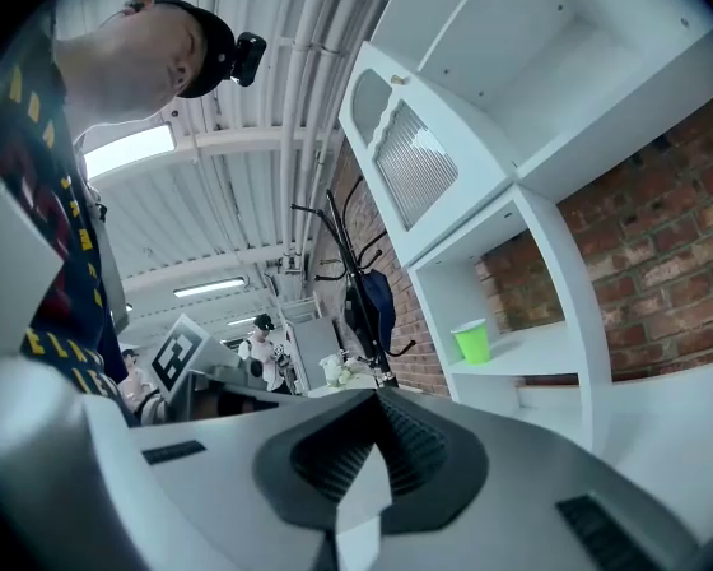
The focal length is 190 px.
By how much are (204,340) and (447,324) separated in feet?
1.411

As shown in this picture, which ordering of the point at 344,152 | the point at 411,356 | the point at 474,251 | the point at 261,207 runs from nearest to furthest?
the point at 474,251 < the point at 411,356 < the point at 344,152 < the point at 261,207

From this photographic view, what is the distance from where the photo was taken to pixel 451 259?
1.343ft

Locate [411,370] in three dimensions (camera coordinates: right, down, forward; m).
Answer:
(0.324, 0.506, 1.047)

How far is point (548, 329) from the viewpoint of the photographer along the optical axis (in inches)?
11.45

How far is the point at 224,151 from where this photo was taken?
120.4 cm

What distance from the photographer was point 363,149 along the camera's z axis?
503 millimetres

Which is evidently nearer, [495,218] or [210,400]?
[210,400]

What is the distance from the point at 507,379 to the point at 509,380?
0.015 m

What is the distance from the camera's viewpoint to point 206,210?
189.3 centimetres

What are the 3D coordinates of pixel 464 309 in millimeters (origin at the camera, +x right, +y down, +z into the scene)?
(269, 58, 434)

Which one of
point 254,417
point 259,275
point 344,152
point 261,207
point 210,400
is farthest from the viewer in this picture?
point 259,275

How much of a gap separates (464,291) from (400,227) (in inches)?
9.27

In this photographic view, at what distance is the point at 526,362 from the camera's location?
22.0 centimetres

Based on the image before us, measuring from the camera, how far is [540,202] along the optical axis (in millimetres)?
208

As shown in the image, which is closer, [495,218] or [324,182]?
[495,218]

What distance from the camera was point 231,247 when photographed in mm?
2684

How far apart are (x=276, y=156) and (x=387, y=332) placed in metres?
1.958

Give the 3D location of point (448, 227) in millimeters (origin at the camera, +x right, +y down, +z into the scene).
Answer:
(153, -99, 293)

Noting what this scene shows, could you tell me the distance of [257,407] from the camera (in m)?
0.113

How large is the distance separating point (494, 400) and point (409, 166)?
607 millimetres

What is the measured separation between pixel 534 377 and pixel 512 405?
12.3 cm
